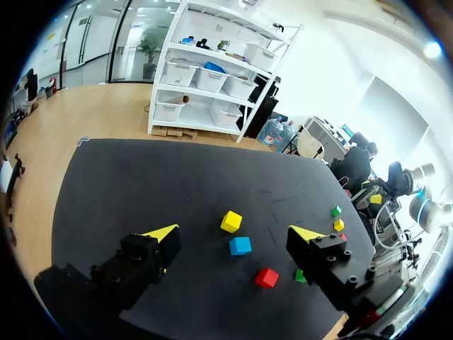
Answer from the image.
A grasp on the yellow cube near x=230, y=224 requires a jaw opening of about 3.5 centimeters.
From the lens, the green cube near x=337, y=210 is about 47.6 centimeters away.
